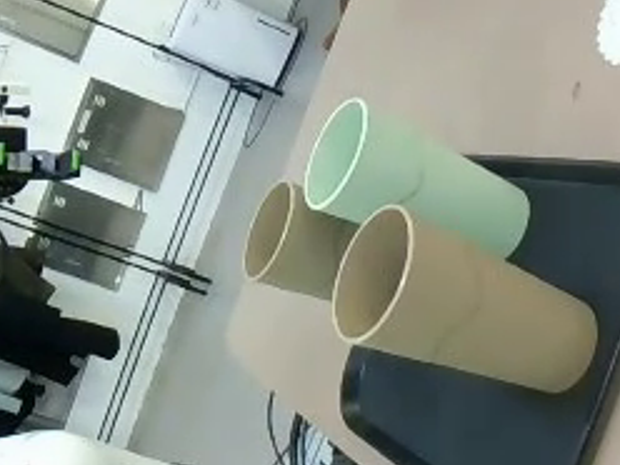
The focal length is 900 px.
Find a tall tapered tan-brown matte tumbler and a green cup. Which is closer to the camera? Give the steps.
Tall tapered tan-brown matte tumbler: at (418, 293), depth ≈ 49.6 cm
Green cup: at (376, 161), depth ≈ 61.1 cm
Depths: 49.6 < 61.1
Answer: tall tapered tan-brown matte tumbler
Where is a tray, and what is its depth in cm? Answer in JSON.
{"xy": [503, 448], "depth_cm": 61.3}
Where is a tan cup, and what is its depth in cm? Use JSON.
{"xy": [296, 243], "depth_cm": 68.6}
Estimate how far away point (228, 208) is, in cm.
453.2
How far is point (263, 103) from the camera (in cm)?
462.4
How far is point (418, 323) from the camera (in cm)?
50.4
